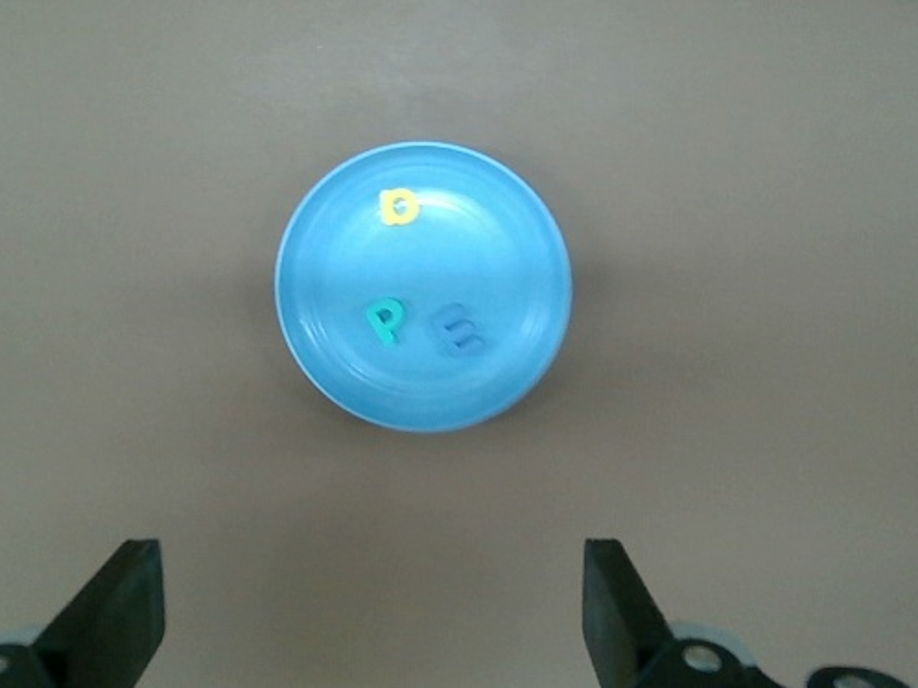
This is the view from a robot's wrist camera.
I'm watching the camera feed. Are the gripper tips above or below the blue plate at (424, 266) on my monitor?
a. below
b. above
a
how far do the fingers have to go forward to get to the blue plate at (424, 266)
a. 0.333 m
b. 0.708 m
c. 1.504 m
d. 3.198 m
a
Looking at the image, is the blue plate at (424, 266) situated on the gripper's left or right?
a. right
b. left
a
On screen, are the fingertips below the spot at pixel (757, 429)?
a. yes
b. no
a
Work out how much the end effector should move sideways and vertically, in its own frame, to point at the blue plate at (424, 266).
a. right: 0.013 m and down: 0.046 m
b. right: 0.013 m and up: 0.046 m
b
